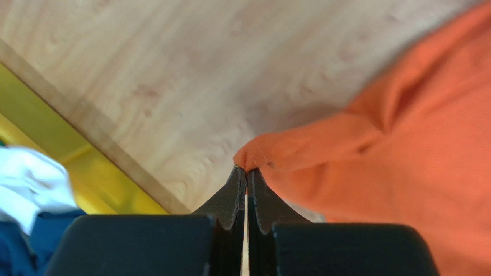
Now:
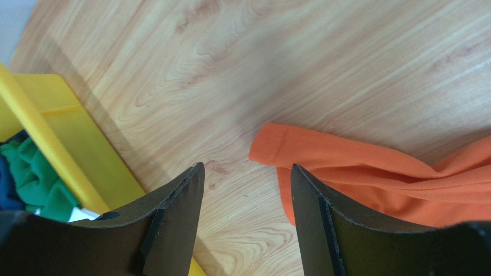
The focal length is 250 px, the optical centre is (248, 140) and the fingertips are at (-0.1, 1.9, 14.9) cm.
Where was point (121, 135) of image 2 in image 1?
[45, 81]
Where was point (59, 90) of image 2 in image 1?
out of view
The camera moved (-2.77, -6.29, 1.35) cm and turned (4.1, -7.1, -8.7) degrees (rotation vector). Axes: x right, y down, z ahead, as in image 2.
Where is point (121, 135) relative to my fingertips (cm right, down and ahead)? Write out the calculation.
In image 1: (45, 81)
Lens distortion: small
Corrected for the turn = (45, 81) rotated by (-4.1, 7.1, 8.7) degrees = (103, 79)
Disparity in y = 79 − 135 = -56 px
Pixels from centre = 79 − 140 = -61 px
Depth = (focal length × move down − pixels from centre × move ahead) ÷ disparity = (250 × (-6.29) − (-61) × 1.35) ÷ (-56) = (-1572.5 − (-82.35)) ÷ (-56) = -1490.15 ÷ (-56) = 26.6 cm
Right of the camera ≈ -13.7 cm
Down from the camera ≈ -0.5 cm
From the fingertips = (right, down, depth) − fingertips = (-13.7, -0.5, 26.6) − (-0.1, 1.9, 14.9) = (-13.6, -2.4, 11.7) cm
Between the fingers? no
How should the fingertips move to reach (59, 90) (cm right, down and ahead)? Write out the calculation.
In image 1: out of view, so can't triangulate
Estimated depth ≈ 25.1 cm
Right of the camera ≈ -19.3 cm
Down from the camera ≈ -5.1 cm
From the fingertips = (right, down, depth) − fingertips = (-19.3, -5.1, 25.1) − (-0.1, 1.9, 14.9) = (-19.2, -7.0, 10.2) cm
Between the fingers? no
